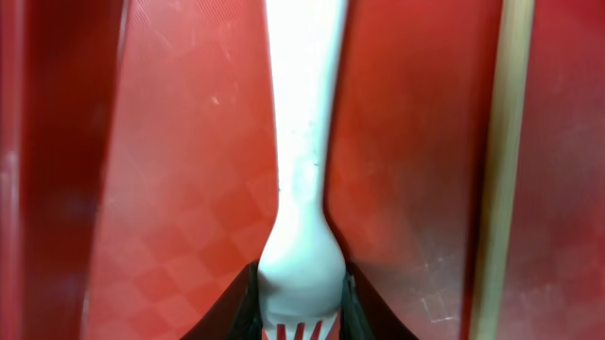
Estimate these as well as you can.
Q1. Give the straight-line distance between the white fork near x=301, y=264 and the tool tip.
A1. 1.4 centimeters

